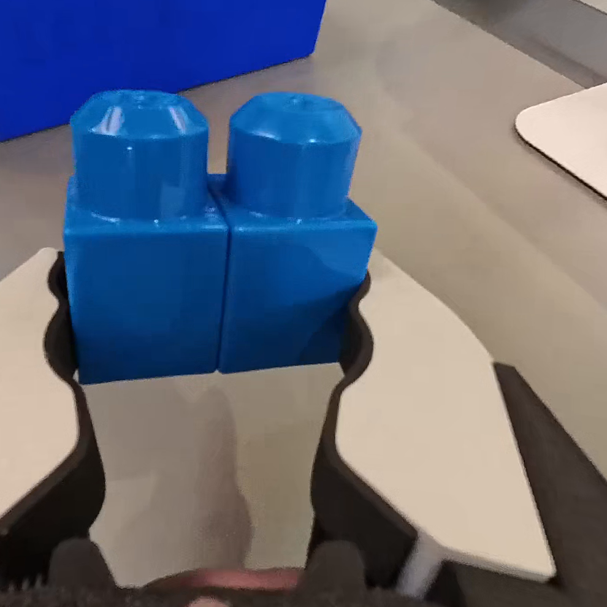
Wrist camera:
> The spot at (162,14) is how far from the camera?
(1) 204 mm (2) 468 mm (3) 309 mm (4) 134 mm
(3)
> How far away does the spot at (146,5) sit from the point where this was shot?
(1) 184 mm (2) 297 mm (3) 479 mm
(2)
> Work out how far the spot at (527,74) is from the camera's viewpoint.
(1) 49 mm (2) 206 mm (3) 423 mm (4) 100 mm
(3)
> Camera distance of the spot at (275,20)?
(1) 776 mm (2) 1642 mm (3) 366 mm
(3)
